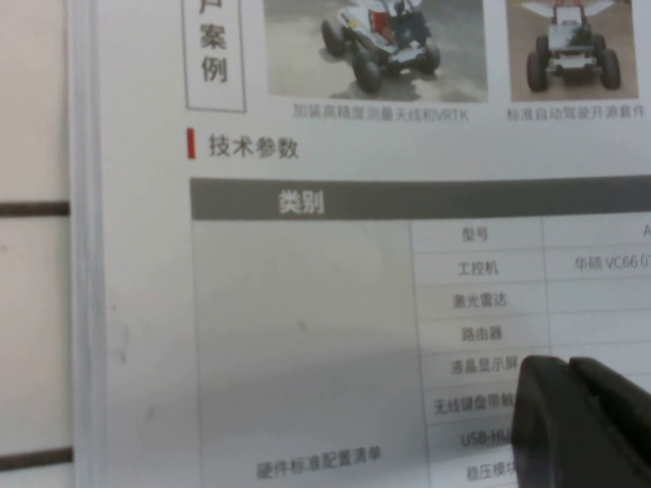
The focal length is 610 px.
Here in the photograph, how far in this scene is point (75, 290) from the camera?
0.388 feet

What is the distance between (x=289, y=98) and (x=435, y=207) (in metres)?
0.040

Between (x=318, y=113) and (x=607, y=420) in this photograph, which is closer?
(x=607, y=420)

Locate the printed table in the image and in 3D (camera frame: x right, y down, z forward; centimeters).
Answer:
[478, 306], at (3.5, 1.2, 13.6)

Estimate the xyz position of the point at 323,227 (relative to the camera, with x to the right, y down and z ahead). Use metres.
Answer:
(0.000, -0.005, 0.131)

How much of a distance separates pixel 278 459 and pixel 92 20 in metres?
0.094

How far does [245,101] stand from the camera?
0.130 m

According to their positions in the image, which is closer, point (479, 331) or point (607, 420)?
point (607, 420)

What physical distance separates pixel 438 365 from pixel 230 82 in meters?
0.074

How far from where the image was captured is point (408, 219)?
0.135 m

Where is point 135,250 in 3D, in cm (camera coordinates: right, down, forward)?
(-3.7, 0.0, 12.1)

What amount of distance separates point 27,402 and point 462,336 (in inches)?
3.42

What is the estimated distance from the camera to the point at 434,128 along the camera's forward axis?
0.140 m

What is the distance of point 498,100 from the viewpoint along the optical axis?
14.5 cm

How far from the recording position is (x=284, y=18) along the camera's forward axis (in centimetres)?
13.4

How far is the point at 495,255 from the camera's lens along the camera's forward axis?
0.139 m

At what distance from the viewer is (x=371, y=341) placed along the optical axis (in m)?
0.128
